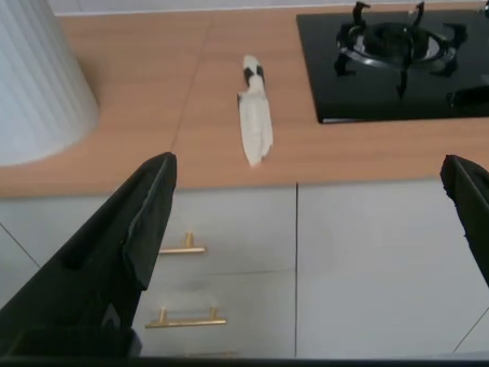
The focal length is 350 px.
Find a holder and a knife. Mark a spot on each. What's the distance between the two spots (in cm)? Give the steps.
Holder: at (9, 76), depth: about 37.0 cm
Knife: at (255, 124), depth: about 42.8 cm
Offset in the image plane: about 26.3 cm
Depth offset = 42.8 - 37.0 = 5.8 cm
Distance = sqrt(offset in the image plane^2 + depth offset^2) = sqrt(26.3^2 + 5.8^2) = 26.9 cm
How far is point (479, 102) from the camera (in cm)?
47.8
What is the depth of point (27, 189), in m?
0.407
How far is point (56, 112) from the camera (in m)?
0.418
